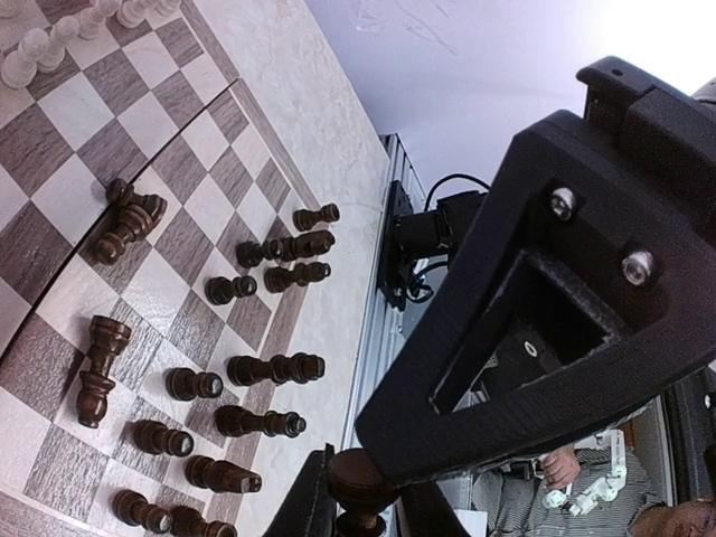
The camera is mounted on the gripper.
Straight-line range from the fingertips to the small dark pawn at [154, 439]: 10 cm.
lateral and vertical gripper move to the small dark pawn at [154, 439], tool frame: 8 cm to the left, then 4 cm down.
